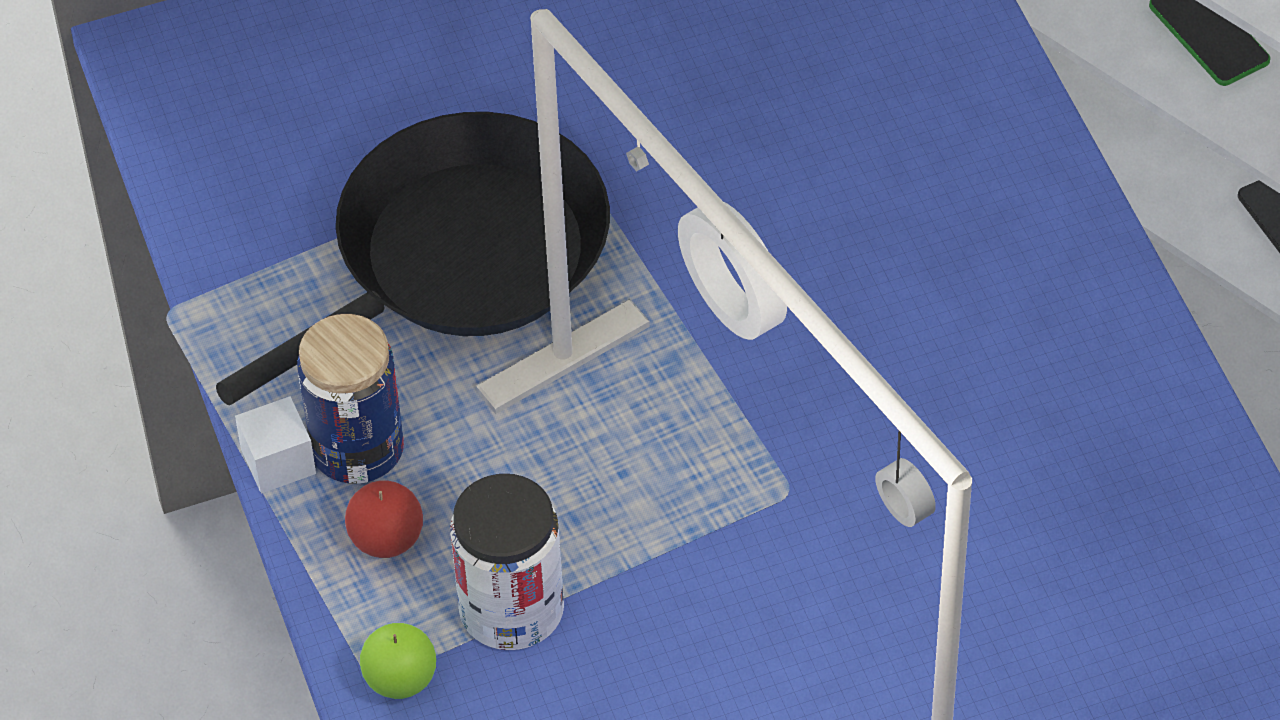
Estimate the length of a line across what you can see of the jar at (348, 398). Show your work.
Physical size ~ 7.8 cm
Edges: (303, 404), (397, 392)
Size in pixels = sqrt((397 - 303)**2 + (404 - 392)**2) = 95 px
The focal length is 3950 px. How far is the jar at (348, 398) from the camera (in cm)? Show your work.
Depth = focal length * physical size / size in pixels = 3950 * 7.8 / 95 = 324.3 cm
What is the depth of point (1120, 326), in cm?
341.5
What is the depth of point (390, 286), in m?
3.45
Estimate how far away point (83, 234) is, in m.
4.52
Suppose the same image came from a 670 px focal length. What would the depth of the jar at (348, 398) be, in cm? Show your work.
Depth = focal length * physical size / size in pixels = 670 * 7.8 / 95 = 55.0 cm
